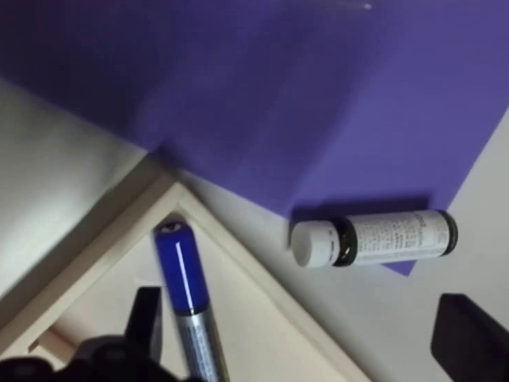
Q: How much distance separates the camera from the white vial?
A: approximately 23.2 cm
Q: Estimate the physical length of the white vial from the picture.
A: approximately 8.1 cm
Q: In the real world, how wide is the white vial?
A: approximately 2.4 cm
